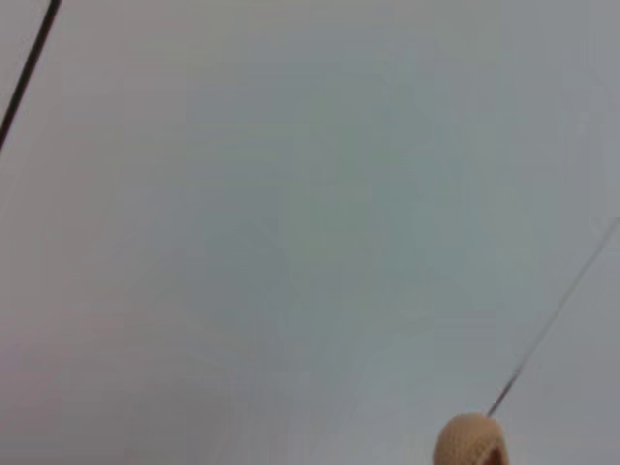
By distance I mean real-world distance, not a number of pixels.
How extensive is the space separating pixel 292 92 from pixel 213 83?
0.125ft

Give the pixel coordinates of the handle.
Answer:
[472, 441]

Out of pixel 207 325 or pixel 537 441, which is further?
pixel 537 441

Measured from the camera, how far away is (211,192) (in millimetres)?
274

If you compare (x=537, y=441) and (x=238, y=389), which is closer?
(x=238, y=389)

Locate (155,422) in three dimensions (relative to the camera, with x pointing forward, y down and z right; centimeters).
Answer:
(30.2, 9.6, -7.5)

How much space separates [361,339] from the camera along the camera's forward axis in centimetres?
34.9

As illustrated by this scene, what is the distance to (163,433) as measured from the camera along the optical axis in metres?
0.307

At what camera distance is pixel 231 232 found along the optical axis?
0.285 m

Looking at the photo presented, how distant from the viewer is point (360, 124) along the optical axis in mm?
299

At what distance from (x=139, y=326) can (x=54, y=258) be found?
0.168 ft

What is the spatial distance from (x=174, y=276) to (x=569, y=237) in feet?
0.915

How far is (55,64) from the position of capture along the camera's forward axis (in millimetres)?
229

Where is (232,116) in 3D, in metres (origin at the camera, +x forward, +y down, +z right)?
(0.266, -0.053, -0.032)

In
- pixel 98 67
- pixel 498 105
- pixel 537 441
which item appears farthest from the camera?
pixel 537 441

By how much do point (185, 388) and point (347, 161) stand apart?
0.143 metres

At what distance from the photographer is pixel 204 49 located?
0.251 m

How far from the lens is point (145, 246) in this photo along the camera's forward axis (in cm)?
26.8
